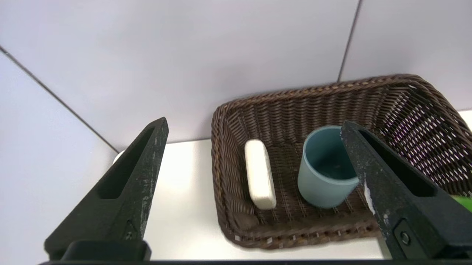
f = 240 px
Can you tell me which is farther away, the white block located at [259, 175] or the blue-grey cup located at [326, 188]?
white block
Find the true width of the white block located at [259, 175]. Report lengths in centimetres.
3.2
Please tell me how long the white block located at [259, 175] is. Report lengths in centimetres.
9.6
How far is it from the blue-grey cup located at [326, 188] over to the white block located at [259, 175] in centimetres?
8.2
